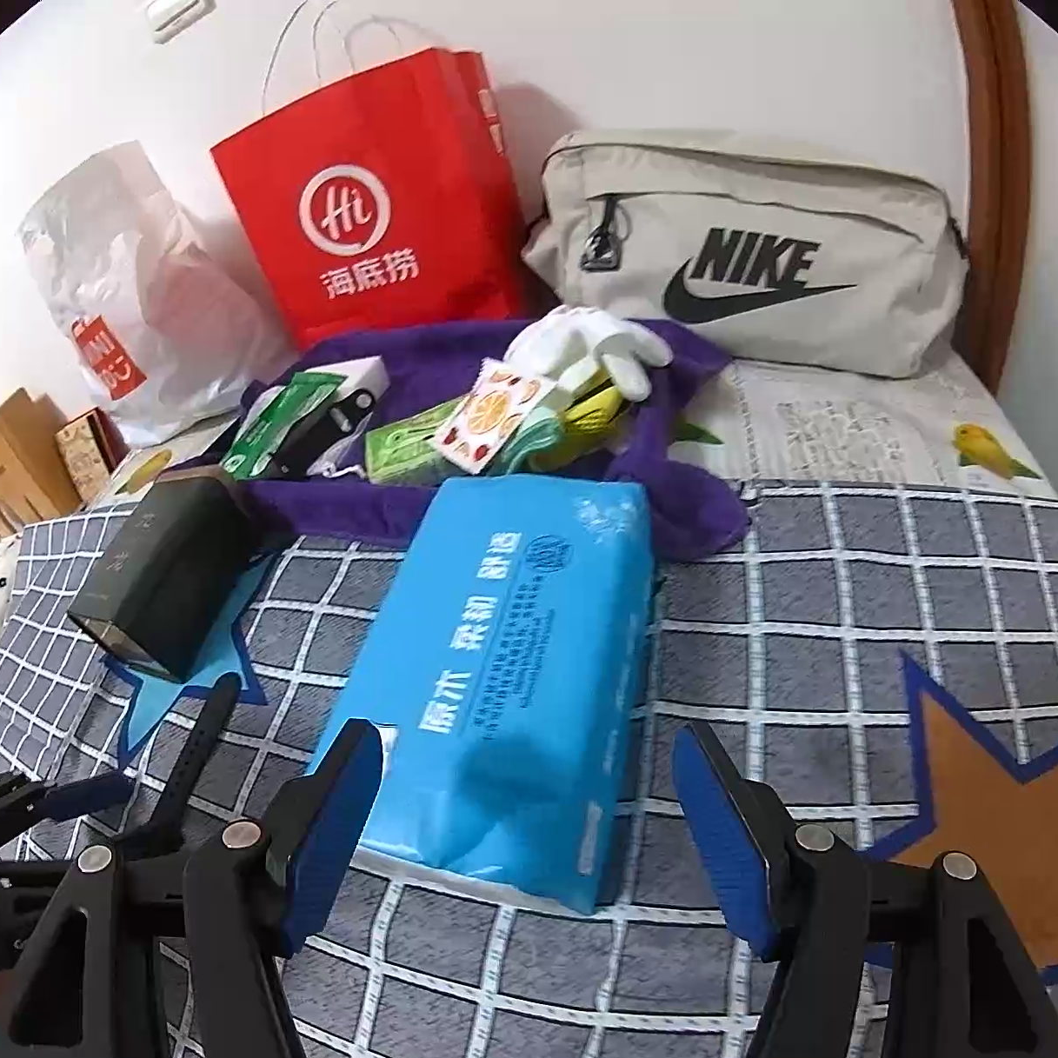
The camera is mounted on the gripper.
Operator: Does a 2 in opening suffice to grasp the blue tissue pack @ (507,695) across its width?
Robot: No.
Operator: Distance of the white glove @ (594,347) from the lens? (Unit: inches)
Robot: Approximately 9.9 in.
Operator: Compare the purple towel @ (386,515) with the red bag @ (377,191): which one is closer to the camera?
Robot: The purple towel.
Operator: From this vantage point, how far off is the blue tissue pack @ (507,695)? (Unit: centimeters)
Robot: Approximately 15.1 cm.
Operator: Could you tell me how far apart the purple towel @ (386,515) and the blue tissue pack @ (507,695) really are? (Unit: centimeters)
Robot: Approximately 15.4 cm.
